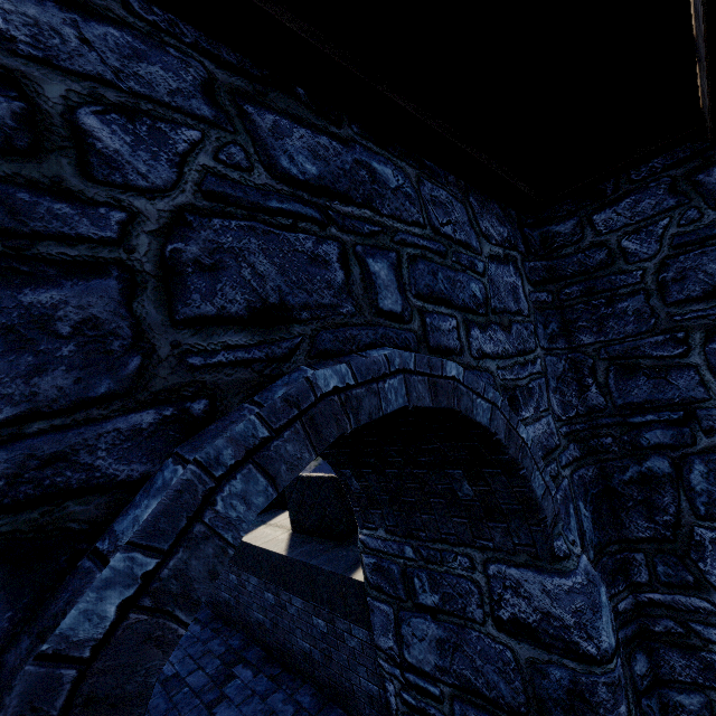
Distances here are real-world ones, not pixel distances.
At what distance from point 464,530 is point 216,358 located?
8.97 ft

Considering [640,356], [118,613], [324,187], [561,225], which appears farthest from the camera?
[561,225]

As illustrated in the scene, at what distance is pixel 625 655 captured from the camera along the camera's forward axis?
3.34 m

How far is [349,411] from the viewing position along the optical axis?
1.51 meters

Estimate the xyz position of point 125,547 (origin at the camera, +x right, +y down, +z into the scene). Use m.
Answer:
(-0.59, 0.48, 0.90)

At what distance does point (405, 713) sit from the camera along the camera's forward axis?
12.1 ft

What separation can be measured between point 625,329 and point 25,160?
172 inches

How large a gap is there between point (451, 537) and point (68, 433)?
3081mm

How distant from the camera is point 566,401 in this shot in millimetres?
3615

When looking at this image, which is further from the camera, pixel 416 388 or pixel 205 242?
pixel 416 388

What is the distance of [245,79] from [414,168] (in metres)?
1.27

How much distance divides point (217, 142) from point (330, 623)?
5.31 meters

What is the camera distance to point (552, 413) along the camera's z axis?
3336 millimetres

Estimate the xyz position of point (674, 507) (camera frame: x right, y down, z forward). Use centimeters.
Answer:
(295, 139, 334)

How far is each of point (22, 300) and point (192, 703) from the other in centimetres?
661

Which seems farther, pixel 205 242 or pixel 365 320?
pixel 365 320

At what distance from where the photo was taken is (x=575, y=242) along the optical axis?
12.4ft

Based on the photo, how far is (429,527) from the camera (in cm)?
334

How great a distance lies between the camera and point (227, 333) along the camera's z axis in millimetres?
1311

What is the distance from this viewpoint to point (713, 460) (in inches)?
123

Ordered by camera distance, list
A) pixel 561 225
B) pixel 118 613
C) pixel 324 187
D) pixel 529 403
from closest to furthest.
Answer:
1. pixel 118 613
2. pixel 324 187
3. pixel 529 403
4. pixel 561 225

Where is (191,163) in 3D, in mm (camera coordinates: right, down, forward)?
(-628, -734, 1354)
